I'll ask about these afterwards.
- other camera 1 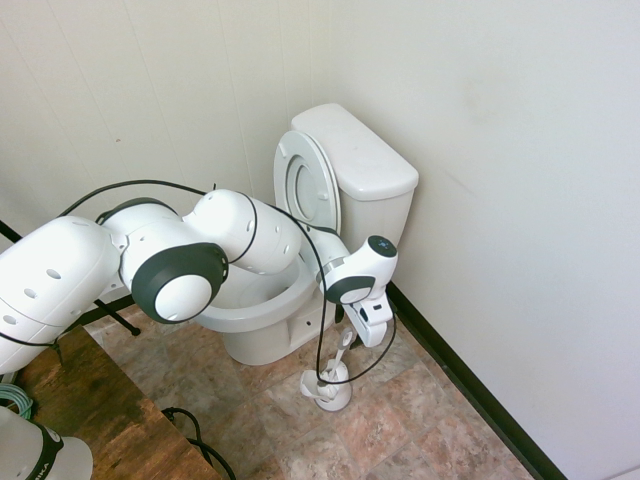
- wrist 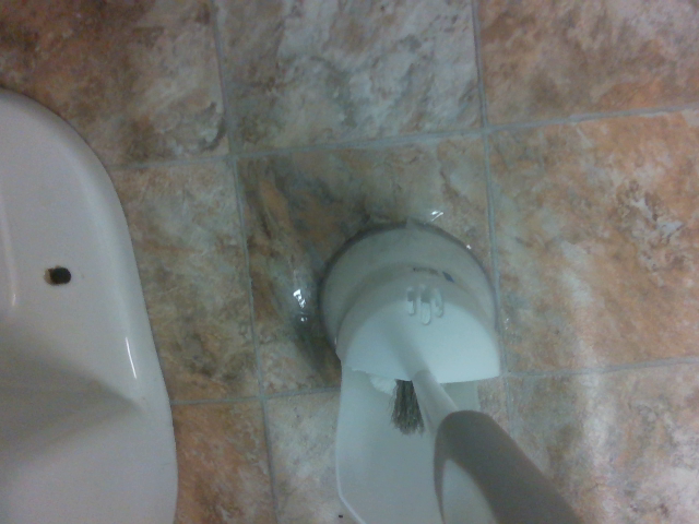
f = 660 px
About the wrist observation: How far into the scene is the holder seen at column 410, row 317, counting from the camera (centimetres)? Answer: About 35.6 cm.
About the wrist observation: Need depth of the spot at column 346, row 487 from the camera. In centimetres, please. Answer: About 39.2 cm.
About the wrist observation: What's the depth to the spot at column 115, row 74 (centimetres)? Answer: About 51.2 cm.
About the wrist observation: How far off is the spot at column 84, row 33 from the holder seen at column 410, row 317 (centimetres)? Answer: About 34.6 cm.
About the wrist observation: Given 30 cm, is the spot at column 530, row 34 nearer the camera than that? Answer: No.
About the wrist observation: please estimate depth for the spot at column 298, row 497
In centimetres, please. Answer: About 54.9 cm.
